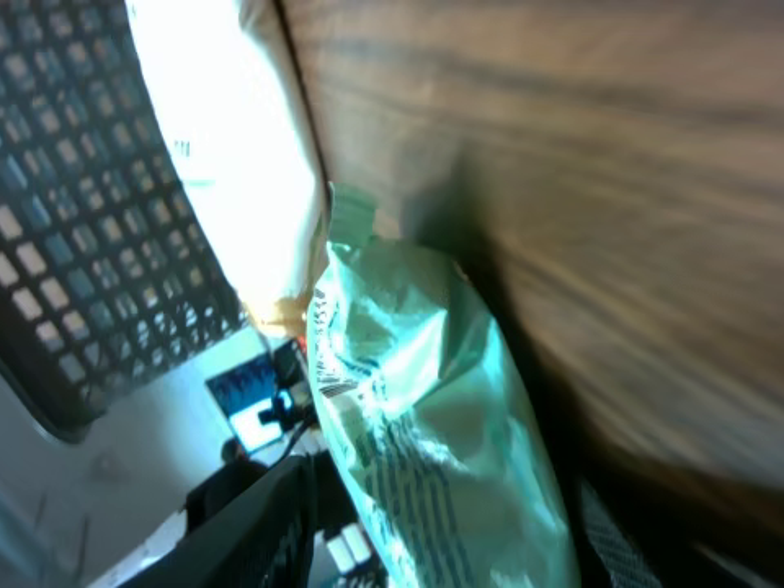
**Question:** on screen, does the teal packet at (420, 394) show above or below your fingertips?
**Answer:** above

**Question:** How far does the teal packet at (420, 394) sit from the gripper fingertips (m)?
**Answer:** 0.022 m

